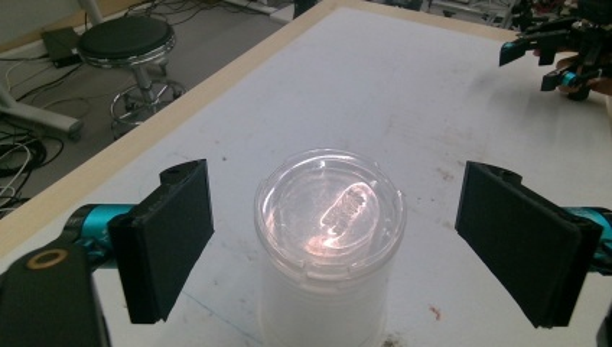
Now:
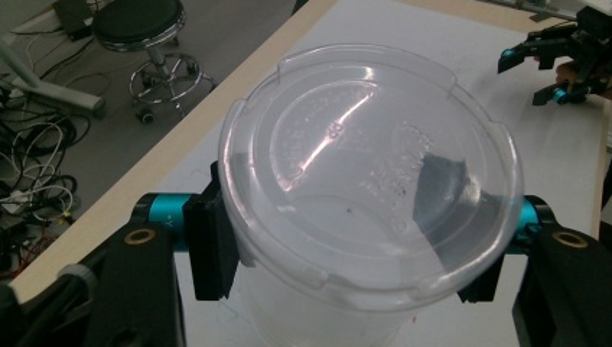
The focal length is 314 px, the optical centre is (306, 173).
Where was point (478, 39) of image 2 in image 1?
[471, 47]
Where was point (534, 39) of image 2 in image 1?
[533, 33]
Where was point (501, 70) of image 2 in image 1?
[502, 62]
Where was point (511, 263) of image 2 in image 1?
hidden
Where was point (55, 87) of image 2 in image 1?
[31, 108]
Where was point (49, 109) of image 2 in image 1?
[20, 130]
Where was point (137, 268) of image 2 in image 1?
on the gripper
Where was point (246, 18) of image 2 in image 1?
[235, 53]
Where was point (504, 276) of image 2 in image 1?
hidden
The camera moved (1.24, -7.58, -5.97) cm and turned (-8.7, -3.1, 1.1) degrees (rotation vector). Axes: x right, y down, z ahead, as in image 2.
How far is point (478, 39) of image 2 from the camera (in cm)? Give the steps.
In image 1: (471, 47)
Lens distortion: small
Corrected for the turn = (471, 47) rotated by (8.7, 3.1, -1.1) degrees = (505, -22)
Disparity in y = -22 - 39 = -61 px
Pixels from centre = -22 - 173 = -195 px
Depth = (focal length · move down - pixels from centre · move ahead) / disparity = (314 · (-7.58) - (-195) · (-5.97)) / (-61) = (-2380.12 - 1164.15) / (-61) = -3544.27 / (-61) = 58.1 cm
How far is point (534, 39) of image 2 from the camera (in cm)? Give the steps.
In image 1: (533, 33)
Lens distortion: small
Corrected for the turn = (533, 33) rotated by (8.7, 3.1, -1.1) degrees = (579, -42)
Disparity in y = -42 - 39 = -81 px
Pixels from centre = -42 - 173 = -215 px
Depth = (focal length · move down - pixels from centre · move ahead) / disparity = (314 · (-7.58) - (-215) · (-5.97)) / (-81) = (-2380.12 - 1283.55) / (-81) = -3663.67 / (-81) = 45.2 cm
